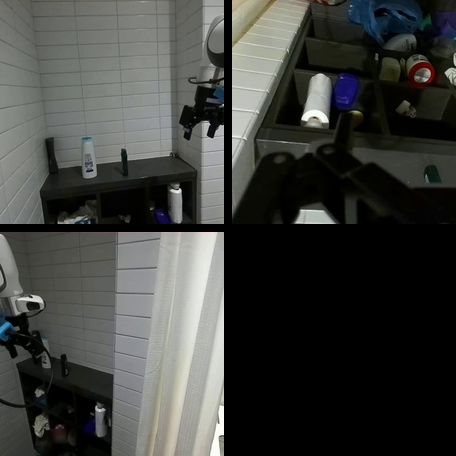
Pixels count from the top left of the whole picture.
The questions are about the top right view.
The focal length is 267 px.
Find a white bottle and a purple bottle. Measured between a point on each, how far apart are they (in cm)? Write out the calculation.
White bottle: at (318, 98), depth ≈ 66.3 cm
Purple bottle: at (346, 91), depth ≈ 77.4 cm
Gap in the image plane ≈ 6.1 cm
Depth gap = 77.4 − 66.3 = 11.1 cm
Distance = √(gap in the image plane² + depth gap²) = √(6.1² + 11.1²) = 12.7 cm
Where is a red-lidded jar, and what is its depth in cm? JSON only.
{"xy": [420, 71], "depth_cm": 97.3}
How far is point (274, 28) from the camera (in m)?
0.90
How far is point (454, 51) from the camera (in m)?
1.17
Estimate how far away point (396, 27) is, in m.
1.15
